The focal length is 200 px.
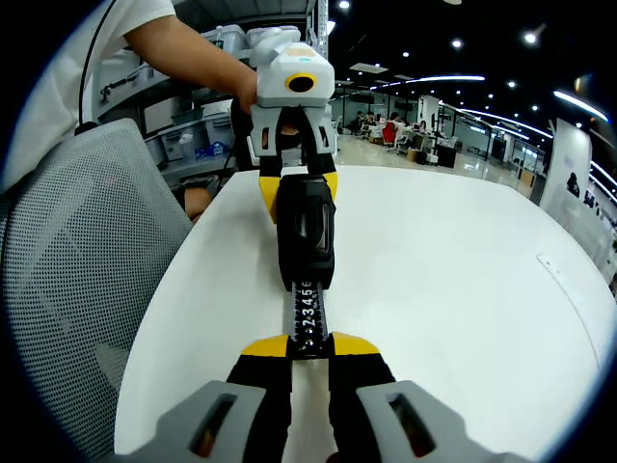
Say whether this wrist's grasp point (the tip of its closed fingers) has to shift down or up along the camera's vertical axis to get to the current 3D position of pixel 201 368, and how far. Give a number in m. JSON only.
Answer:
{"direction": "down", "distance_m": 0.032}

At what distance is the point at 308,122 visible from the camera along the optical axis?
7.65 inches

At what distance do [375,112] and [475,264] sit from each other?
652.9 centimetres

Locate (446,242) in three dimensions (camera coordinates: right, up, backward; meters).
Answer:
(0.185, -0.006, -0.236)

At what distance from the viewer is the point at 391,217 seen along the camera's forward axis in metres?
0.29

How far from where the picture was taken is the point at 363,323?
14.7cm

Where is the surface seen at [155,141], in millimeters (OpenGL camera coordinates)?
(-1033, 640, -933)

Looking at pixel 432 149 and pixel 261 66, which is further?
pixel 432 149

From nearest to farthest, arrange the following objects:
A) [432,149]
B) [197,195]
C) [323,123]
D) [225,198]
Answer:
1. [323,123]
2. [225,198]
3. [197,195]
4. [432,149]

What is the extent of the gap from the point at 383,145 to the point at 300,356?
5.53 m

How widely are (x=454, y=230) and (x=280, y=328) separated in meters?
0.29

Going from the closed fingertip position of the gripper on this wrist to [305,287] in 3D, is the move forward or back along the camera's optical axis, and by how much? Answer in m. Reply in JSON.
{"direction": "forward", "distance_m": 0.029}

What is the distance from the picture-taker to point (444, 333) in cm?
13.0

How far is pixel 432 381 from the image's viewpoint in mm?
98

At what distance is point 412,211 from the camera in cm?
30.8

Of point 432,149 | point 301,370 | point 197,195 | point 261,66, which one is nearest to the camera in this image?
point 301,370

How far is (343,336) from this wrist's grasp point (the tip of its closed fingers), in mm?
32

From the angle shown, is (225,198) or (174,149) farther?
(174,149)

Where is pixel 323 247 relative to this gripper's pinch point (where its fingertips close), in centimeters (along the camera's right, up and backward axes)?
(0.4, 5.5, -2.7)

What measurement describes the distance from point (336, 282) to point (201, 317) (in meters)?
0.13

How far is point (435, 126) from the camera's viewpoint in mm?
4014

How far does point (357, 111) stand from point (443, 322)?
653.2 cm

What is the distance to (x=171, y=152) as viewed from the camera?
3.427 feet

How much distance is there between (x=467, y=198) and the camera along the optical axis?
386mm

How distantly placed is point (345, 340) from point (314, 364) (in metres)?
0.05

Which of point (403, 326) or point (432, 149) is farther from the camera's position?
point (432, 149)

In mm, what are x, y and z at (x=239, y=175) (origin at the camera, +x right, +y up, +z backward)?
(-185, 161, -479)
